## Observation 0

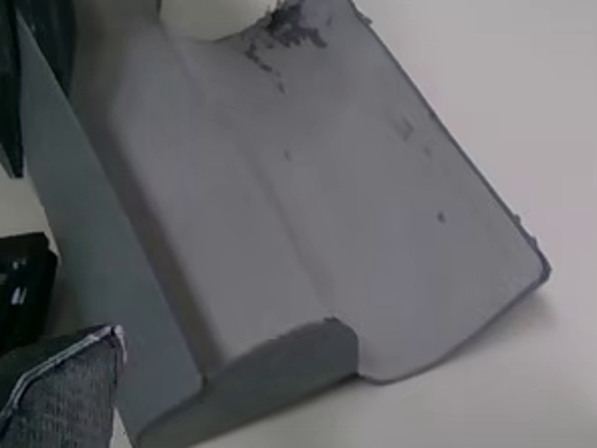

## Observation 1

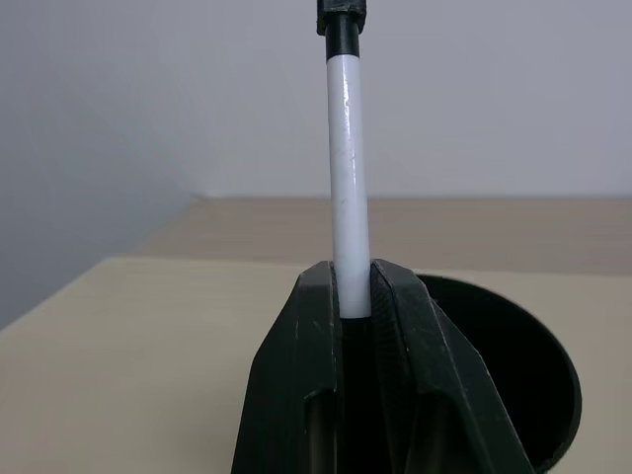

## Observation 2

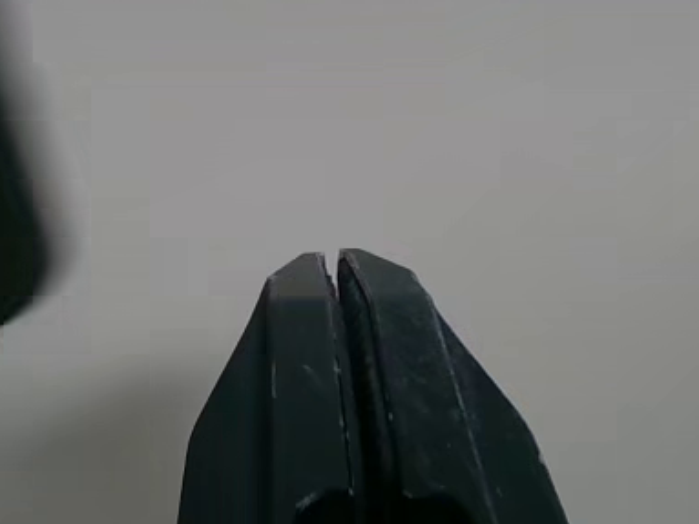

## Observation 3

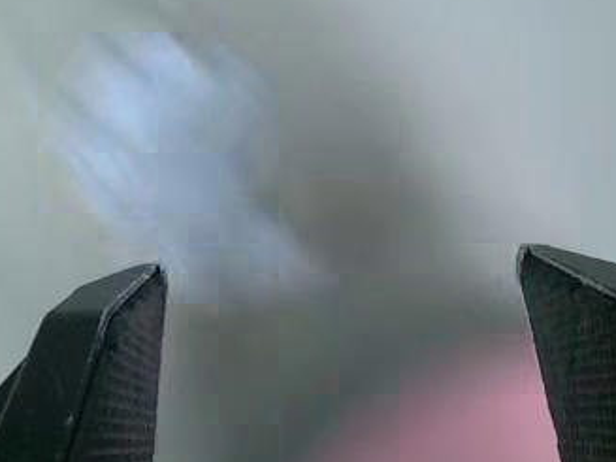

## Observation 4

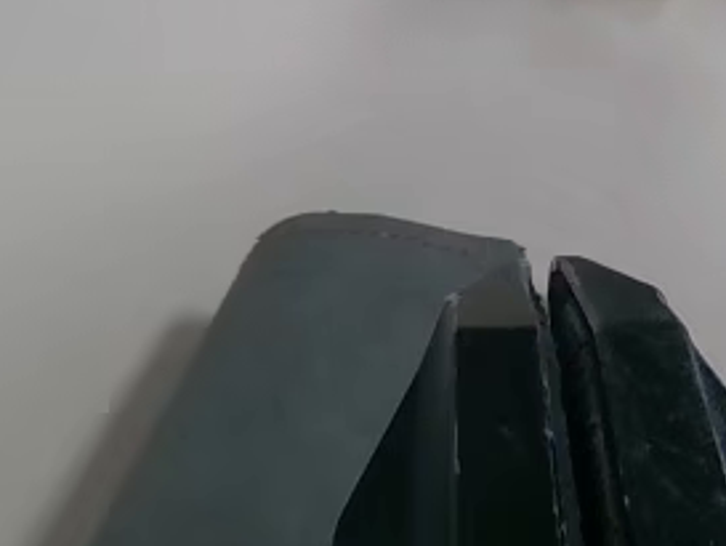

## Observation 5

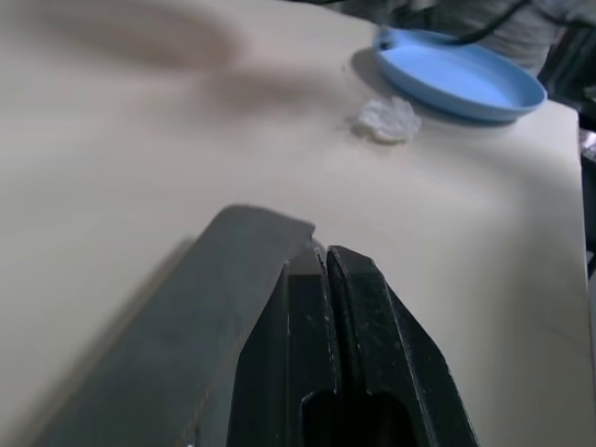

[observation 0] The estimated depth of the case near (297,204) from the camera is 0.246 m.
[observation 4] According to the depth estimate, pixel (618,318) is 0.076 m from the camera.
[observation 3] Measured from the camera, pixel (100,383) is 0.068 m away.
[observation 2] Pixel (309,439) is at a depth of 0.063 m.
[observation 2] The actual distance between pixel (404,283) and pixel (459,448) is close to 0.023 m.
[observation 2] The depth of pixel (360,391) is 0.071 m.
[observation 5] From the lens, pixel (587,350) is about 0.242 m away.
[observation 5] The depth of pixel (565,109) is 0.538 m.
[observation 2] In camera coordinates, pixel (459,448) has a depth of 0.064 m.
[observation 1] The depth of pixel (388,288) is 0.076 m.
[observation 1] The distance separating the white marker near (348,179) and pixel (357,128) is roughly 0.014 m.
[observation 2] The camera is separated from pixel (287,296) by 0.078 m.
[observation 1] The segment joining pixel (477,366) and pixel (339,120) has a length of 0.066 m.
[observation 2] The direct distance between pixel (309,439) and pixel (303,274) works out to 0.024 m.
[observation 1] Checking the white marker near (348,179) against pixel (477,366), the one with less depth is pixel (477,366).
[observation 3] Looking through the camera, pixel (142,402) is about 0.083 m away.
